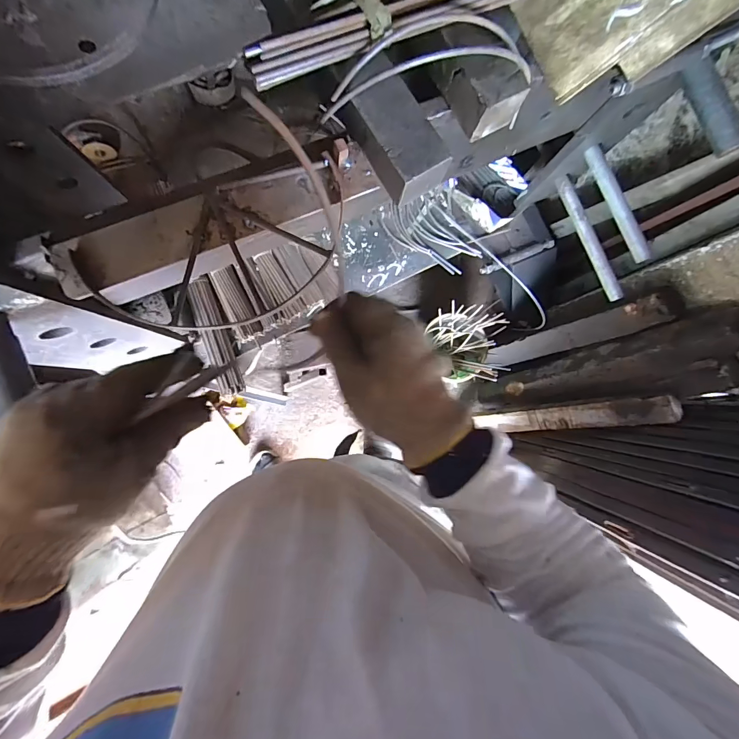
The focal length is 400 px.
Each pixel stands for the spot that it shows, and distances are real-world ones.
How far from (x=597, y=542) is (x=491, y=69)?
0.39m

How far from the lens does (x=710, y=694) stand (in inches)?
7.52

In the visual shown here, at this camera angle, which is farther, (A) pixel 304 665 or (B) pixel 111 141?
(B) pixel 111 141

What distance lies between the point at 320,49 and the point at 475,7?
14.3 centimetres

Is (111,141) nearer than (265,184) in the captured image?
No

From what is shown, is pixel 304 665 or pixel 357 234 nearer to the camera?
pixel 304 665

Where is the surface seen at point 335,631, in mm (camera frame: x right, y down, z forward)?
(-17, 138, 227)

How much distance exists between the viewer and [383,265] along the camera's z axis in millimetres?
910

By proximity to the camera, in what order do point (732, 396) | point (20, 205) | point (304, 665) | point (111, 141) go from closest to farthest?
point (304, 665)
point (20, 205)
point (732, 396)
point (111, 141)

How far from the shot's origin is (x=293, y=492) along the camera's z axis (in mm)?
339

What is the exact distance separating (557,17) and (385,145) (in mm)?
232

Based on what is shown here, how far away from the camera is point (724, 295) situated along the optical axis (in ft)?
2.24

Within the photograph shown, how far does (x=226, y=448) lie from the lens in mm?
1242

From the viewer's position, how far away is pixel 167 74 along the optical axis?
0.51m

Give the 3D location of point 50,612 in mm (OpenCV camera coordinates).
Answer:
(-196, 148, 270)

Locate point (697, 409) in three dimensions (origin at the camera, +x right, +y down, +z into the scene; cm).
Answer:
(65.8, 7.7, 77.8)

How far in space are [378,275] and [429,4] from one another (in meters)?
0.61

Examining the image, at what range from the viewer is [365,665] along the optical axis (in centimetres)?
20.0

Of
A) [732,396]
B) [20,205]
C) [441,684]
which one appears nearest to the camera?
[441,684]

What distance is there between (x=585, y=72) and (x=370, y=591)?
476mm

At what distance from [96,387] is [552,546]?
0.31 meters

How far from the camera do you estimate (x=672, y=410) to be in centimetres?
77.6

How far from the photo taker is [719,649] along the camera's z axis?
451mm
